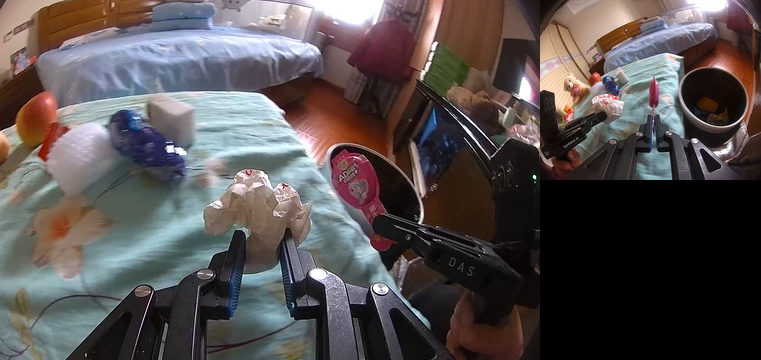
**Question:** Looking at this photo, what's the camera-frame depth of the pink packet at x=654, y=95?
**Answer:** 127mm

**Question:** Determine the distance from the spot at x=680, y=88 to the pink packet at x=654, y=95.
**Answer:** 108mm

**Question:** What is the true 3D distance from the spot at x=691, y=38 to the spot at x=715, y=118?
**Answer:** 880mm

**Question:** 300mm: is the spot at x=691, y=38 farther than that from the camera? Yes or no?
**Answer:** Yes

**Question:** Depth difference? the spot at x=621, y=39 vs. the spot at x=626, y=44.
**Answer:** 613mm

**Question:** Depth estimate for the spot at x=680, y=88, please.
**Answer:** 209mm

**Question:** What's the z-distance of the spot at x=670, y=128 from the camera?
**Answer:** 141mm

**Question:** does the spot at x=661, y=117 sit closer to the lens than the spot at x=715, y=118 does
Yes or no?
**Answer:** Yes

